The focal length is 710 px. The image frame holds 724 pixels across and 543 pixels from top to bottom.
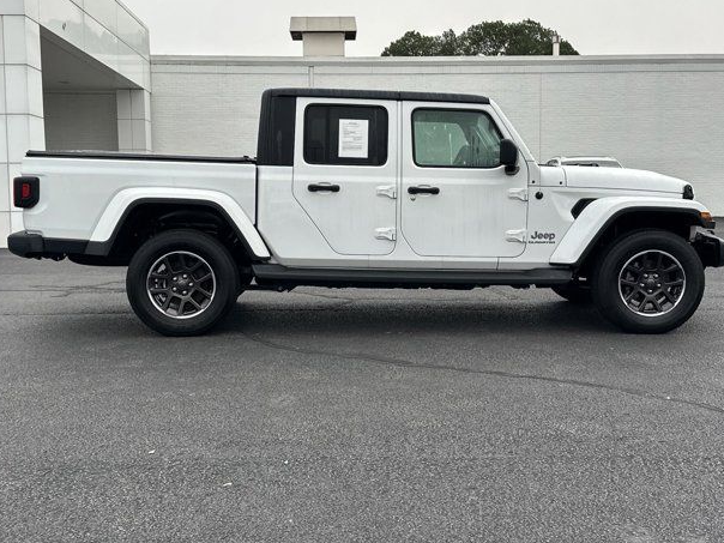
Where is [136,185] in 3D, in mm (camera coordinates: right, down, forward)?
(-1933, -739, 6072)

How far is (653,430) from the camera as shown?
4.03 m

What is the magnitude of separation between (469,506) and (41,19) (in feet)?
46.1

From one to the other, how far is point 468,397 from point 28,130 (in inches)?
474

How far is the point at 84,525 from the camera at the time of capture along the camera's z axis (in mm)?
2981

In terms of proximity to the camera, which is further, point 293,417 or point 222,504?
point 293,417

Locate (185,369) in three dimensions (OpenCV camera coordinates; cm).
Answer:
(-131, 73, 529)

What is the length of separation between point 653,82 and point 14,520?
22974 millimetres

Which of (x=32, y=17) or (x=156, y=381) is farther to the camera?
(x=32, y=17)

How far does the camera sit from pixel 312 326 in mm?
6802

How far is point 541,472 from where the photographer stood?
3.49 metres

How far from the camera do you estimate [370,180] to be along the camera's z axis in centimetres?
621

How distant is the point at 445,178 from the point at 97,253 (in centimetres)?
307

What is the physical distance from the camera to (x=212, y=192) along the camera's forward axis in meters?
6.09

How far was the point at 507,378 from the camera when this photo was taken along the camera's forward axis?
5.08m

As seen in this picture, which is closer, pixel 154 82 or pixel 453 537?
pixel 453 537

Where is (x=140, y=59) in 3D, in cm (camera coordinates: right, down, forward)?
(-648, -622, 2076)

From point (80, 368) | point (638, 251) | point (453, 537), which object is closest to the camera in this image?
point (453, 537)

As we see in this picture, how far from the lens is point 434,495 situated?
128 inches

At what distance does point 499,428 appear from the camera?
4080 millimetres

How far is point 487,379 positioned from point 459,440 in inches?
47.5

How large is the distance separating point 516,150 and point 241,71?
17579 millimetres

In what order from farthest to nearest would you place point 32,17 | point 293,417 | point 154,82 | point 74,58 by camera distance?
point 154,82 > point 74,58 > point 32,17 > point 293,417
